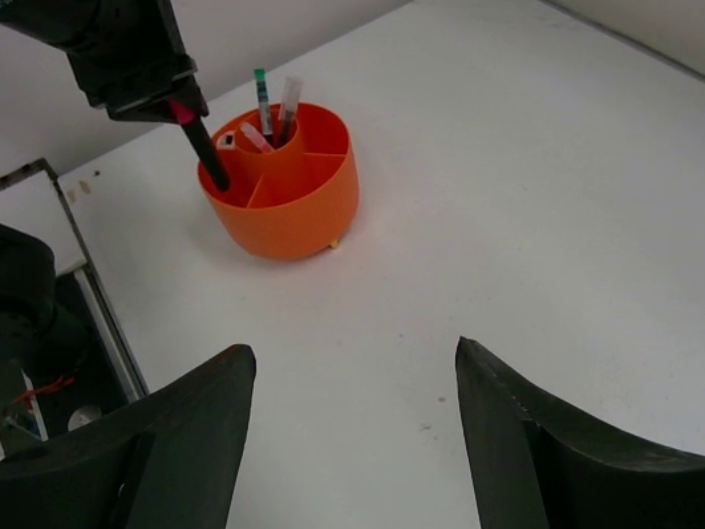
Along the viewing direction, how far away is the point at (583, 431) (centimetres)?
8.0 cm.

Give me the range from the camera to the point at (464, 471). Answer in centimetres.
Estimated at 39.0 cm.

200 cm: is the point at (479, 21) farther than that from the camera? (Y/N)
N

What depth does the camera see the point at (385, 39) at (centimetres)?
About 75.5 cm.

